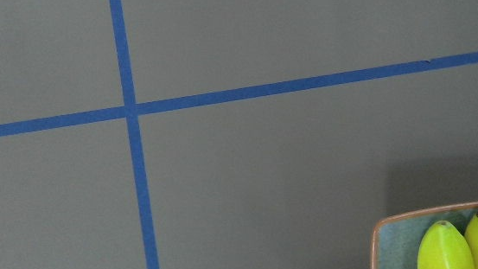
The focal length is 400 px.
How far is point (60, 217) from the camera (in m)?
0.336
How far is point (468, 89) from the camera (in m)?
0.366
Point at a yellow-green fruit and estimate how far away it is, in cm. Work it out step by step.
Pixel: (445, 262)
Edge pixels: (418, 254), (471, 254)
Apparent size = 471 - 418 = 53 px
Real size: about 3.7 cm
Distance = focal length * real size / apparent size = 400 * 3.7 / 53 = 27.9 cm
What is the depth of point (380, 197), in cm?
35.3
